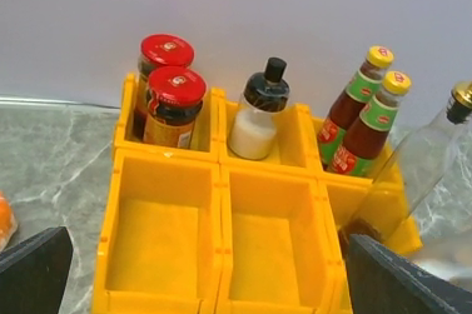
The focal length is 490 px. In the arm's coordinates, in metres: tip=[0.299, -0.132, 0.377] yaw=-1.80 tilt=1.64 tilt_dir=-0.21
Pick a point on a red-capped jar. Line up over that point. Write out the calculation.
Red-capped jar: pixel (177, 88)
Spot straight below the gripper: below the image
Gap right in the image: about -0.003 m
Gap up in the image: about 0.364 m
Image right, in the arm's axes = (cos(yaw), sin(yaw)) = (cos(-1.80), sin(-1.80)) = (-0.227, -0.974)
Image up, in the arm's axes = (-sin(yaw), cos(yaw)) = (0.974, -0.227)
Move = gap right * image right + gap up * image up = -0.003 * (-0.227, -0.974) + 0.364 * (0.974, -0.227) = (0.355, -0.080) m
New position = tip + move = (0.299, -0.132) + (0.355, -0.080) = (0.654, -0.212) m
Distance to move = sqrt(0.355^2 + (-0.080)^2) = 0.364 m
Lined up to begin with (within 0.02 m)? 0.364 >= 0.02, so no
